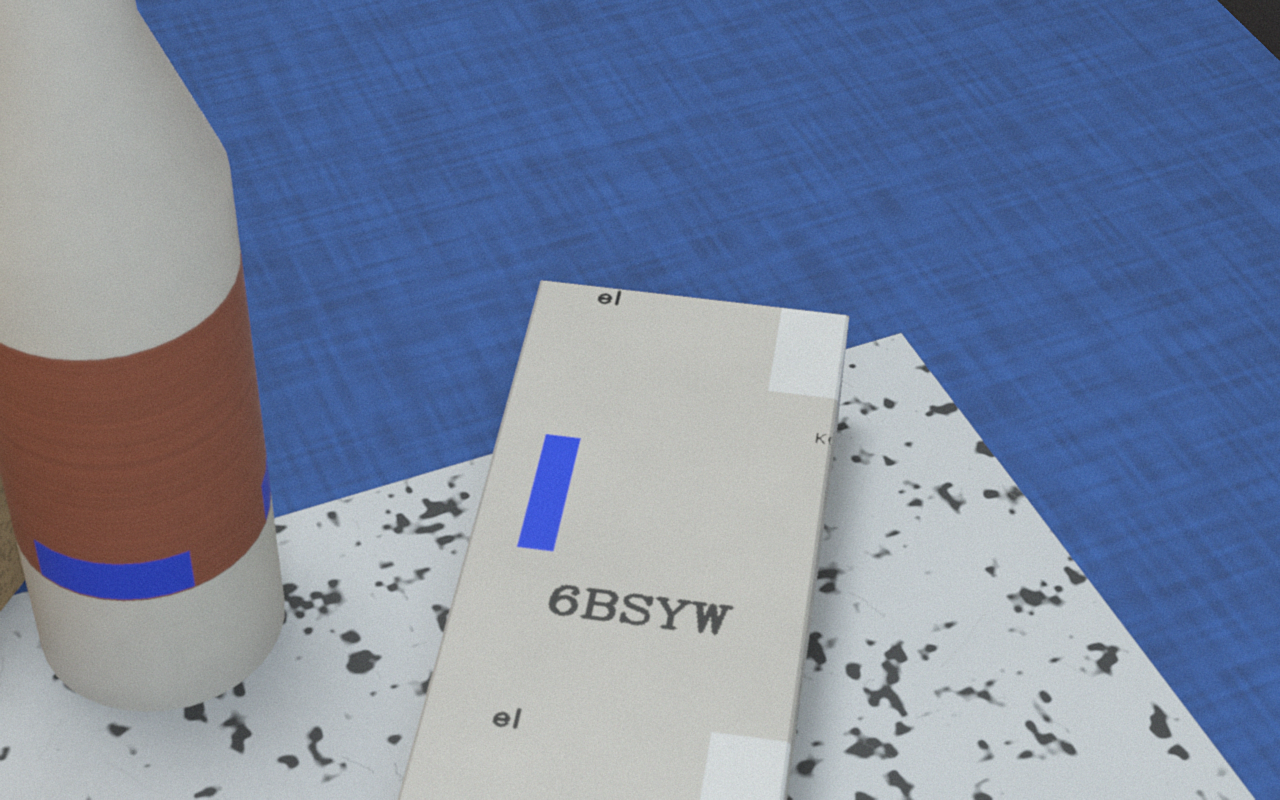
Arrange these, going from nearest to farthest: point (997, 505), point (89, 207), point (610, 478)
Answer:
1. point (89, 207)
2. point (610, 478)
3. point (997, 505)

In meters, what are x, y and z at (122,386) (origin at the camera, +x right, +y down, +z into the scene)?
(-0.108, -0.003, 0.511)

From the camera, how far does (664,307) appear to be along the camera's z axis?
0.634m

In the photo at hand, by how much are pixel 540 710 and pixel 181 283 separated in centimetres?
12.2

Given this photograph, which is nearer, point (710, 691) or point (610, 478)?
point (710, 691)

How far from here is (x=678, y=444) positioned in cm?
59.8

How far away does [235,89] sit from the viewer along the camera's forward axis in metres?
0.761

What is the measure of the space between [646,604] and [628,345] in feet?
0.287

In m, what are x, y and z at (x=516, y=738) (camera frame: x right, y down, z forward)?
(-0.027, 0.074, 0.532)

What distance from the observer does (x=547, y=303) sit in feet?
2.081

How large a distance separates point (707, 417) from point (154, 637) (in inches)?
5.66

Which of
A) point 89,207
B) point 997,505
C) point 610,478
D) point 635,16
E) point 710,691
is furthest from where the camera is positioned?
point 635,16

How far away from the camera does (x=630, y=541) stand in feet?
1.885

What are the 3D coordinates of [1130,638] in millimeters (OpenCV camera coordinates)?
(122, 59, 606)

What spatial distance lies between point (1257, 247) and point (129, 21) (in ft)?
1.209

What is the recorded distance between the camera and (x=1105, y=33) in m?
0.791

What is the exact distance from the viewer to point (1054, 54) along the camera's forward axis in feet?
2.566

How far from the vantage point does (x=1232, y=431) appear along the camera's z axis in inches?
25.98

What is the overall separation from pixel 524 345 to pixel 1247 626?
194 millimetres

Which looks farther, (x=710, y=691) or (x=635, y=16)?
(x=635, y=16)

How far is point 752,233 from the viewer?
28.19 inches

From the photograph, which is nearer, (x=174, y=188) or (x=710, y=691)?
(x=174, y=188)

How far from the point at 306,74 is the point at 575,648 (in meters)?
0.283
